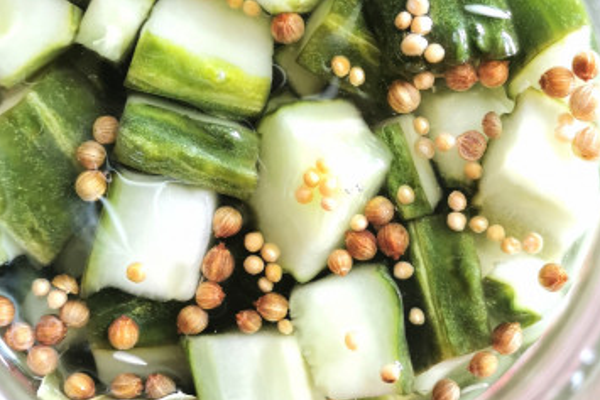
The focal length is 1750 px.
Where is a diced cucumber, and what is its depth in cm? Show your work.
Pixel: (31, 162)
Endpoints: (14, 238), (54, 68)
Span in the image = √((54 - 14)² + (238 - 68)²) = 175 px
Actual span ≈ 1.9 cm
Depth = focal length × actual span / span in the image = 1750 × 1.9 / 175 = 19.0 cm
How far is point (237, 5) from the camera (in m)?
0.188
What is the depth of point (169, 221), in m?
0.192
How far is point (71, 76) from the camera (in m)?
0.190
